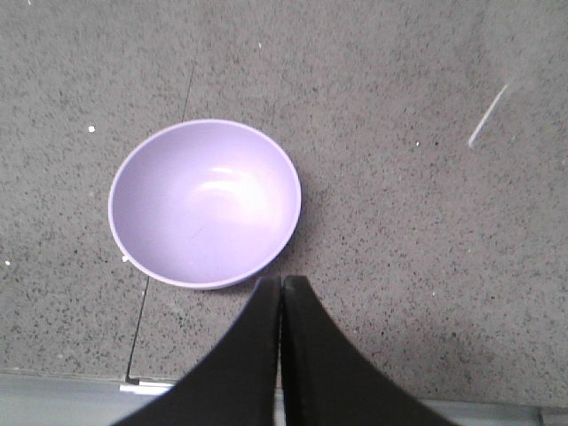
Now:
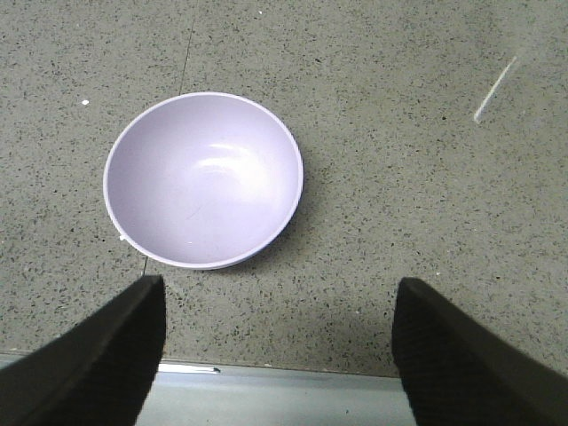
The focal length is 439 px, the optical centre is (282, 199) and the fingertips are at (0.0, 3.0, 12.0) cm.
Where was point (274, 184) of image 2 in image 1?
[273, 206]
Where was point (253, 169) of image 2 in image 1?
[253, 192]
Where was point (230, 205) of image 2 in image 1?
[230, 226]
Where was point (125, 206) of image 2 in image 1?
[128, 228]
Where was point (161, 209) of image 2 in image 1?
[163, 231]
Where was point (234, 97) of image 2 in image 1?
[235, 124]
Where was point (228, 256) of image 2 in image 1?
[228, 275]
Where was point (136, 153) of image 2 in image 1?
[139, 177]
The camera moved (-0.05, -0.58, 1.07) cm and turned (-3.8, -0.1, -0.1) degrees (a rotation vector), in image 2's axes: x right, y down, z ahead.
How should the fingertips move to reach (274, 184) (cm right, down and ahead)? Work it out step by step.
Match in image 1: (273, 206)
Lens distortion: small
Corrected for the turn = (273, 206) rotated by (3.8, 0.1, 0.1) degrees = (274, 177)
Parallax in y = 177 - 184 = -7 px, too small to triangulate
Estimated depth ≈ 32.8 cm
Right of the camera = (x - centre x) · depth / focal length = (274 - 282) · 32.8 / 439 = -0.6 cm
Down from the camera = (y - centre y) · depth / focal length = (184 - 199) · 32.8 / 439 = -1.1 cm
From the fingertips = (right, down, depth) - fingertips = (-0.6, -1.1, 32.8) - (0.0, 3.0, 12.0) = (-0.6, -4.1, 20.8) cm
Between the fingers? no
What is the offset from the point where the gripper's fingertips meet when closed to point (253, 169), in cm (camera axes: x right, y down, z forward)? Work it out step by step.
Match in image 1: (253, 192)
Lens distortion: small
Corrected for the turn = (253, 192) rotated by (3.8, 0.1, 0.1) degrees = (254, 163)
Parallax in y = 163 - 169 = -6 px, too small to triangulate
Estimated depth ≈ 34.4 cm
Right of the camera = (x - centre x) · depth / focal length = (253 - 282) · 34.4 / 439 = -2.3 cm
Down from the camera = (y - centre y) · depth / focal length = (169 - 199) · 34.4 / 439 = -2.4 cm
From the fingertips = (right, down, depth) - fingertips = (-2.3, -2.4, 34.4) - (0.0, 3.0, 12.0) = (-2.3, -5.4, 22.4) cm
Between the fingers? no
